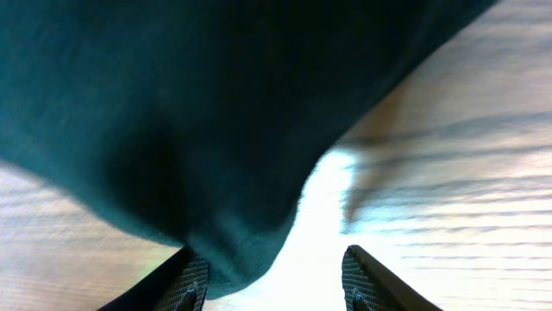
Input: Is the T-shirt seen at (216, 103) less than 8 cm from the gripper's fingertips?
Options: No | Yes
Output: Yes
